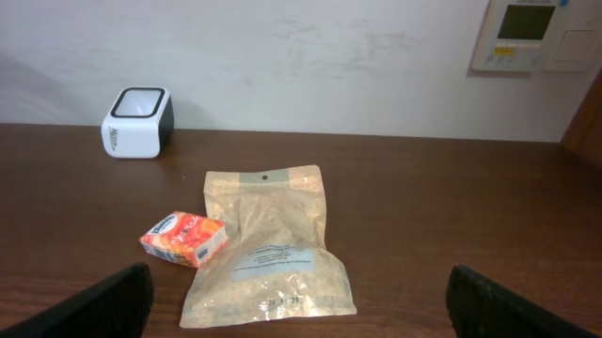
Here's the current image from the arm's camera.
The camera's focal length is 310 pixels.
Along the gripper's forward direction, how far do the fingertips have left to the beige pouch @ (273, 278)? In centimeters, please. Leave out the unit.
12.8
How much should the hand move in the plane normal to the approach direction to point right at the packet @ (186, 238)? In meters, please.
left 0.111, down 0.117
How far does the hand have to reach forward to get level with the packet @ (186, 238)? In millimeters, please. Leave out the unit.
172
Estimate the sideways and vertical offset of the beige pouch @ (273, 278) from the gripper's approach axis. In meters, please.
left 0.022, down 0.126
